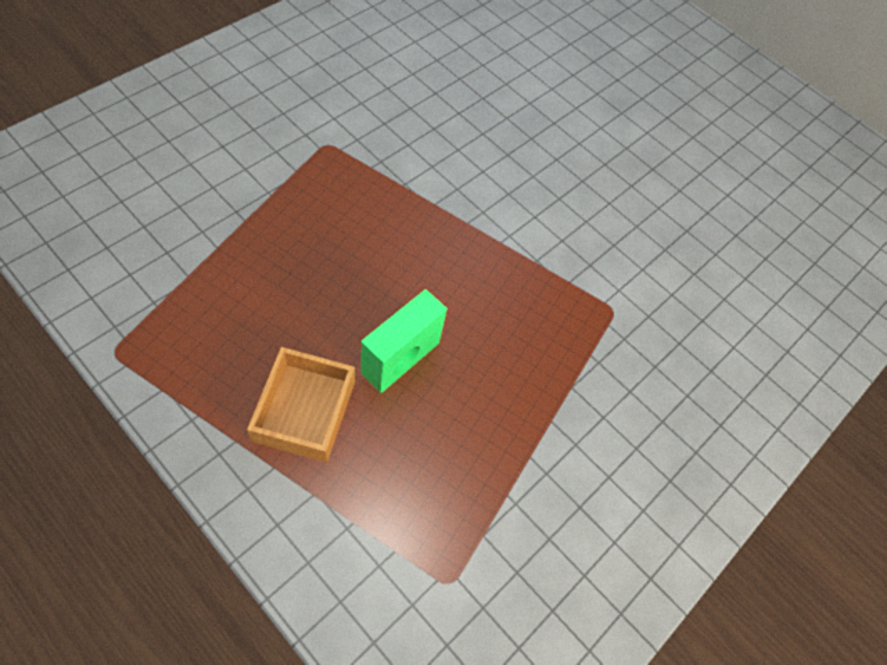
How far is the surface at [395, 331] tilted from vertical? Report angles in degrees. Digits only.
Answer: 90
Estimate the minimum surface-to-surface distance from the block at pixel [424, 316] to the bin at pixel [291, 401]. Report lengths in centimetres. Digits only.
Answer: 0.8
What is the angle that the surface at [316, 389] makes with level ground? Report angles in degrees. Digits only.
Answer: 0
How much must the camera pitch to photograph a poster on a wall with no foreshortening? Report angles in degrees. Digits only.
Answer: 61
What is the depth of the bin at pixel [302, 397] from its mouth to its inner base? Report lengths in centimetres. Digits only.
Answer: 2.4
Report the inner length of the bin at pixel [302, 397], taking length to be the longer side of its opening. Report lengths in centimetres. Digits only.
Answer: 6.5
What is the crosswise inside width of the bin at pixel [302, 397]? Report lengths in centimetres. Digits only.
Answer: 5.4
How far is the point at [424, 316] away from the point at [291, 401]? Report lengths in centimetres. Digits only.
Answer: 12.9
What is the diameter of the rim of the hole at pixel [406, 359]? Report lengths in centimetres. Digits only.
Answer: 3.0
